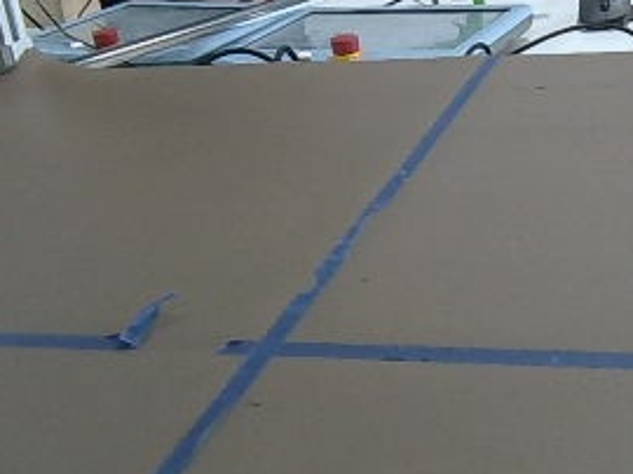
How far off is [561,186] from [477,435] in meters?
0.211

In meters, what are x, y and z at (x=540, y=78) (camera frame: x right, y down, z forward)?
(0.146, -0.104, 0.698)

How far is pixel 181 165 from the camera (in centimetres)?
64.1

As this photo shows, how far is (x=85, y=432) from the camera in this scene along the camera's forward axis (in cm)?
39.2

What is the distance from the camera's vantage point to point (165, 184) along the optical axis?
616mm

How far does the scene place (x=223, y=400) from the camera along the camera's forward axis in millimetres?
396

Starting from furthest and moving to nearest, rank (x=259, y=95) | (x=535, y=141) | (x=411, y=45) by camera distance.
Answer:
(x=411, y=45) > (x=259, y=95) > (x=535, y=141)

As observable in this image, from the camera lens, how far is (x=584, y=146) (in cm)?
57.3

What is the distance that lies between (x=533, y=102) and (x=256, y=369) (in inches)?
12.46

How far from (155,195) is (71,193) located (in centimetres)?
5.2

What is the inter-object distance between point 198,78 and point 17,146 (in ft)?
0.488

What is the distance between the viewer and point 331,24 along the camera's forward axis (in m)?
1.227

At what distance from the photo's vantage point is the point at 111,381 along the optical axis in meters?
0.423

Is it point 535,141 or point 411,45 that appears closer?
point 535,141

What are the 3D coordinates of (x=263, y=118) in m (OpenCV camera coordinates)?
(-0.033, -0.075, 0.700)

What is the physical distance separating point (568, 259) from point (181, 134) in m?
0.314

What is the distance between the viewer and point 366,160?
23.78 inches

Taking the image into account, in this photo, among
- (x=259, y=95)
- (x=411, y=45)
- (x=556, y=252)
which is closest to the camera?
(x=556, y=252)

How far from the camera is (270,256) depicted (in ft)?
1.654

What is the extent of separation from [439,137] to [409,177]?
0.058 metres

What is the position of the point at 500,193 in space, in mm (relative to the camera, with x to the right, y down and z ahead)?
(91, -22, 530)

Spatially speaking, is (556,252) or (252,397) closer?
(252,397)
